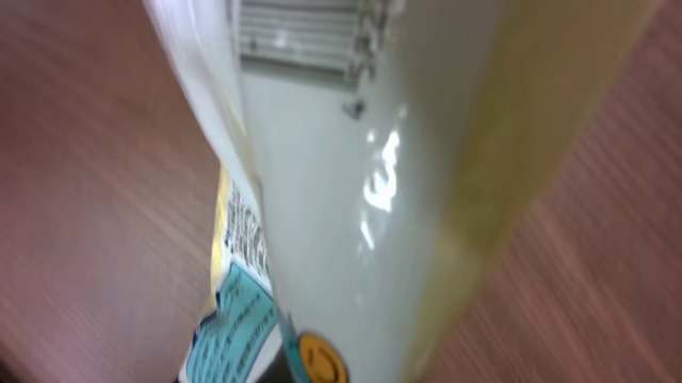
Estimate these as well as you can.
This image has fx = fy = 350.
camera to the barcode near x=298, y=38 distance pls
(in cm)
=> roughly 20.3 centimeters
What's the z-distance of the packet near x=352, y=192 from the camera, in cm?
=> roughly 21.7 centimeters
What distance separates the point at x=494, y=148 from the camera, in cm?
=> roughly 21.5 centimeters
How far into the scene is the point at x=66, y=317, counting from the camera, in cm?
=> roughly 24.3 centimeters
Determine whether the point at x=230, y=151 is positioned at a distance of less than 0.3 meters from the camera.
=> yes
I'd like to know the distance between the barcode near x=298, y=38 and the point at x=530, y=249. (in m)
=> roughly 0.192 meters
